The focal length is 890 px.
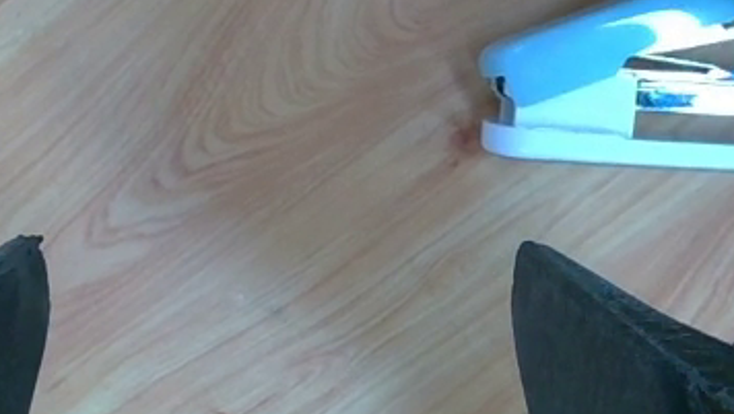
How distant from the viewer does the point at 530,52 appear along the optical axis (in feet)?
0.900

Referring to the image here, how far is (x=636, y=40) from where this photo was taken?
274mm

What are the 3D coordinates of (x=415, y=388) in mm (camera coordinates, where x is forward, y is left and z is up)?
(325, -16, -64)

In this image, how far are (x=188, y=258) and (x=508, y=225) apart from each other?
111 mm

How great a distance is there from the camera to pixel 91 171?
29.9 centimetres

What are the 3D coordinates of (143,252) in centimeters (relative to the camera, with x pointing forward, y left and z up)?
(30.6, 7.8, -1.6)

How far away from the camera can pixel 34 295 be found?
0.138m

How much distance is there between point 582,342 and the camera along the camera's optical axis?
120 mm

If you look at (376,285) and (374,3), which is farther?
(376,285)

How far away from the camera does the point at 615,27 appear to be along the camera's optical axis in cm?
27.3

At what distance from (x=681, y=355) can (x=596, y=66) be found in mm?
187

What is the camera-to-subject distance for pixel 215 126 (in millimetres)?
299

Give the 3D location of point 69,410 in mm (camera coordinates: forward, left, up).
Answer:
(317, 108, -73)

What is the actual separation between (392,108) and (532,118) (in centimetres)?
4.8

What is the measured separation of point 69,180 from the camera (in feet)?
0.981

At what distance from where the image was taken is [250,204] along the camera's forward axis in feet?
1.003

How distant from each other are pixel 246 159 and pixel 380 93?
0.166 feet

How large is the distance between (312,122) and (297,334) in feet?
0.248

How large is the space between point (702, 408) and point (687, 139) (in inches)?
9.41
